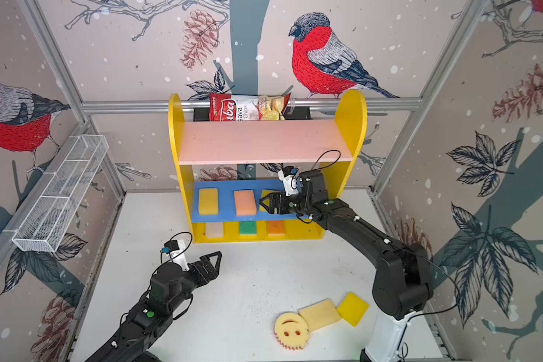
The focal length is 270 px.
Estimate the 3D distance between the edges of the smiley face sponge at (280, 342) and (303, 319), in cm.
10.2
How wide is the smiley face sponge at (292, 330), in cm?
11.1
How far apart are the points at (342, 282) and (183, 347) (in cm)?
58.5
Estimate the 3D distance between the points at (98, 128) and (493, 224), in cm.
129.8
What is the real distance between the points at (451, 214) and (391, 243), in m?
0.463
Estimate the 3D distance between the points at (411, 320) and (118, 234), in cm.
100.7
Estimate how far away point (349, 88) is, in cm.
93.0
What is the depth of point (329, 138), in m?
0.809
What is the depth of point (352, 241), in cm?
60.6
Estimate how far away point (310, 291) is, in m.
0.917
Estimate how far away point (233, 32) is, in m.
0.812
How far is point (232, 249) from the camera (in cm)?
103.9
